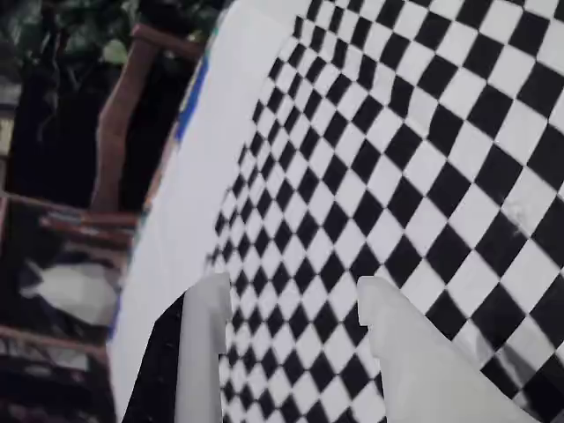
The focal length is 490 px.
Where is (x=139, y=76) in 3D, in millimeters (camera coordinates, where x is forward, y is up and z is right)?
(805, 242, -325)

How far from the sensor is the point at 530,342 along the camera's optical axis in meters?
0.16

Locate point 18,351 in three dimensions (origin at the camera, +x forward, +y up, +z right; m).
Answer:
(1.109, -0.429, -0.896)

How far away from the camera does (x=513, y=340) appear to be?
6.44 inches

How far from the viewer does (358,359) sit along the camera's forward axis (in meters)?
0.23

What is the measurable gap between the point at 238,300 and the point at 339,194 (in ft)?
0.45

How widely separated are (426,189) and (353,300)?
0.07m

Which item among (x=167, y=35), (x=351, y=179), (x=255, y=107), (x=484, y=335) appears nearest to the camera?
(x=484, y=335)

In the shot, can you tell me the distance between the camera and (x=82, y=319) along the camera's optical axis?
1.39 metres

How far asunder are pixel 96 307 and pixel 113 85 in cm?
80.3

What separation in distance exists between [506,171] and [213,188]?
1.090 feet

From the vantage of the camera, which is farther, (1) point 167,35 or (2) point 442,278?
(1) point 167,35

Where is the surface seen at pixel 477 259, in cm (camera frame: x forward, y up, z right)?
(18.8, -2.1, 6.6)

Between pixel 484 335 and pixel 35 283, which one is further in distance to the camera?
pixel 35 283

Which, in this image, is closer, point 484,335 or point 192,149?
point 484,335

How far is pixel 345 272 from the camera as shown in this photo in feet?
0.85

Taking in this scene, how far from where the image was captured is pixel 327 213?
0.29m

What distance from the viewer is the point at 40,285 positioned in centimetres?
131.8

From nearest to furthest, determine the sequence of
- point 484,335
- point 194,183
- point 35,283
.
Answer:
point 484,335
point 194,183
point 35,283

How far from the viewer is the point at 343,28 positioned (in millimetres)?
307

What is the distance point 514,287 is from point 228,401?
255 mm

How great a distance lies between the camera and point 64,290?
135.5cm
